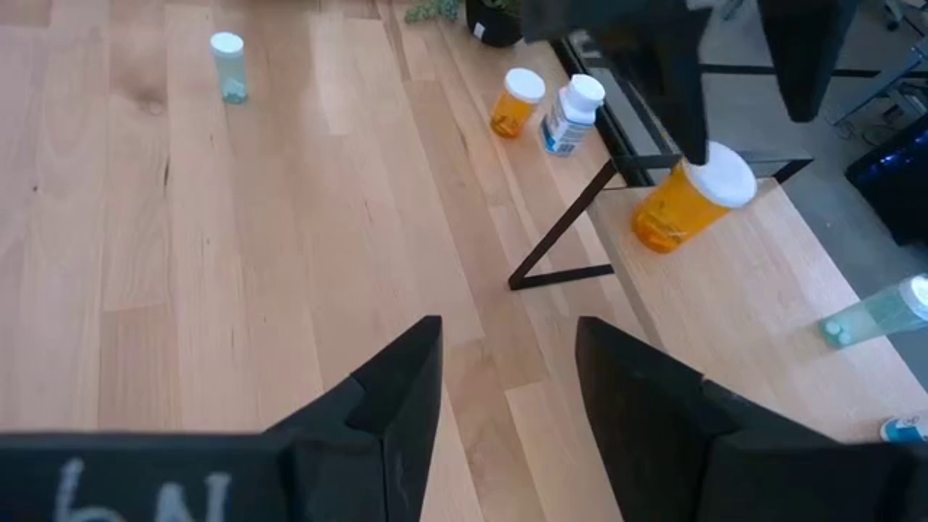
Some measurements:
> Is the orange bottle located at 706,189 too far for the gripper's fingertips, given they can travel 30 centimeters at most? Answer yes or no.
no
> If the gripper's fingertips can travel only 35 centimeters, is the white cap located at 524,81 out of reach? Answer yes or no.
yes
